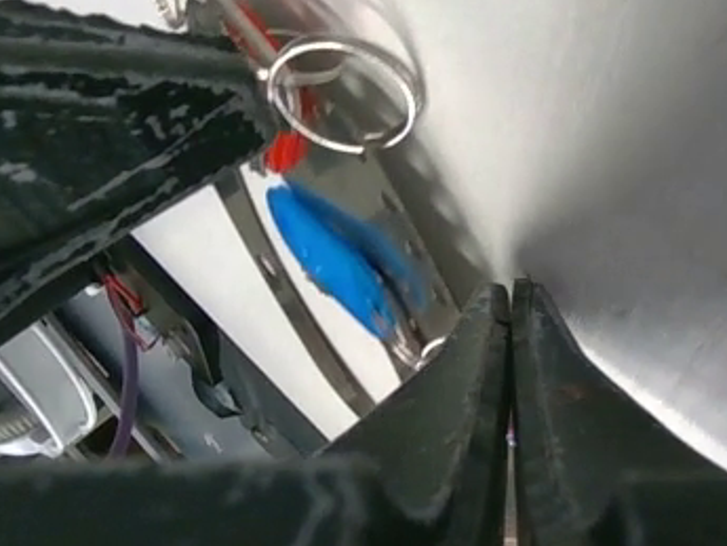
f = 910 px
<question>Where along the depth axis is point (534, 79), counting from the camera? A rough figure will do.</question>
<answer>11 cm.</answer>
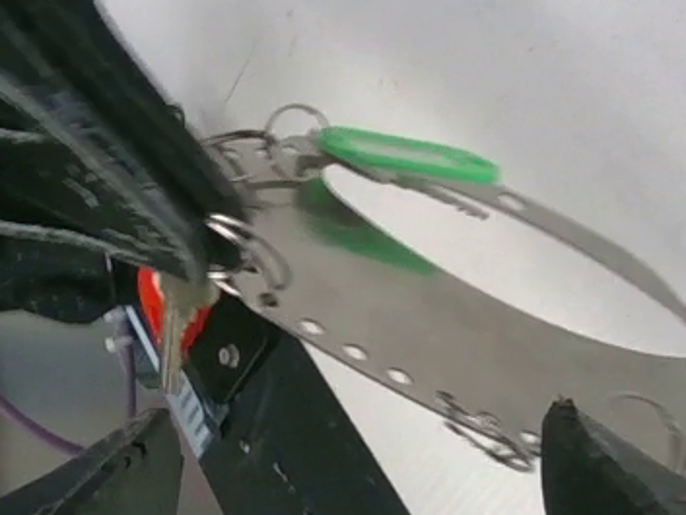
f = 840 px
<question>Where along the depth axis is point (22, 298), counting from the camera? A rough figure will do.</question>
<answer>47 cm.</answer>
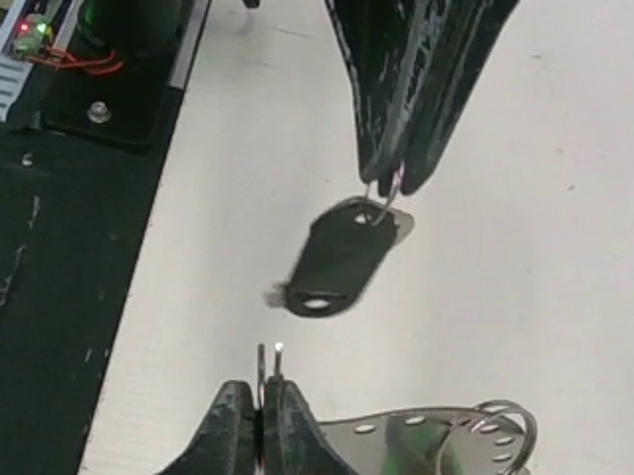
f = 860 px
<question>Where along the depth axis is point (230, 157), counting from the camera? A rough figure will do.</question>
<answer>54 cm.</answer>
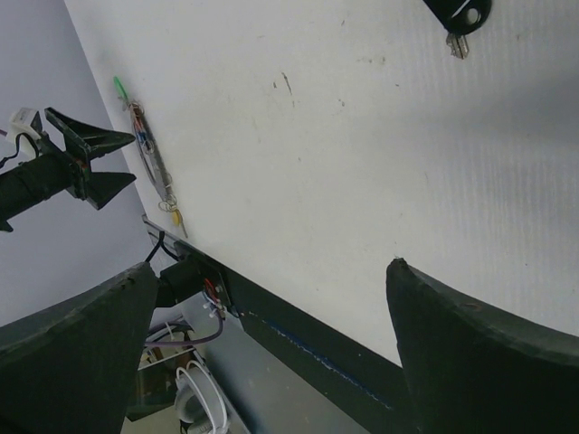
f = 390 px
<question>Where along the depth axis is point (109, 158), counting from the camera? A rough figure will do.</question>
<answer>83 cm.</answer>
